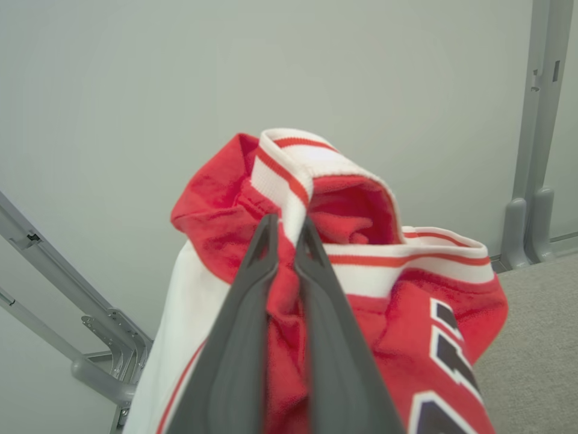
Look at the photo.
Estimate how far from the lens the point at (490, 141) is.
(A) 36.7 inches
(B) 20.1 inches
(B) 20.1 inches
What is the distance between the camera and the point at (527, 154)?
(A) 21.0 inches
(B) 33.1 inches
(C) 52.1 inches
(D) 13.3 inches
(A) 21.0 inches
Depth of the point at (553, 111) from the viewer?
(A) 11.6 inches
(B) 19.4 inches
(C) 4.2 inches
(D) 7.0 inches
(B) 19.4 inches
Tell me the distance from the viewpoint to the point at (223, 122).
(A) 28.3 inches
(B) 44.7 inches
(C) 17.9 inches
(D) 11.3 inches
(C) 17.9 inches
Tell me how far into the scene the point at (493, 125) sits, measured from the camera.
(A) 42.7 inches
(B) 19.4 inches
(B) 19.4 inches
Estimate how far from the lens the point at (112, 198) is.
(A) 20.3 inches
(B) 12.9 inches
(A) 20.3 inches
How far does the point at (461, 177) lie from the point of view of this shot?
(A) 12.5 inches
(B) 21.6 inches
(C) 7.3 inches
(B) 21.6 inches
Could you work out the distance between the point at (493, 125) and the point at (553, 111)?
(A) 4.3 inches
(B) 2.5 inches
(A) 4.3 inches
